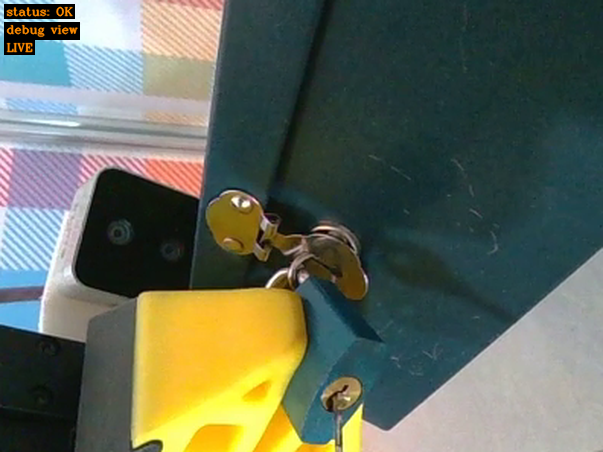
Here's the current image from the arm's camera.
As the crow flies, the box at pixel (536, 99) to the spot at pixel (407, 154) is 2.4cm.
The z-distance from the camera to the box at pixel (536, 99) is 9.5cm.
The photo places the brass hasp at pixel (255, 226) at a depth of 12.7cm.
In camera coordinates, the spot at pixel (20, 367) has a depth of 15.5cm.
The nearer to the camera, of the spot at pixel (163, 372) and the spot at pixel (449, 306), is the spot at pixel (163, 372).
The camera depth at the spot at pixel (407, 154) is 10.9cm.
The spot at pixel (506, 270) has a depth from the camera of 12.4cm.
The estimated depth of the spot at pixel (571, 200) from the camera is 10.8cm.
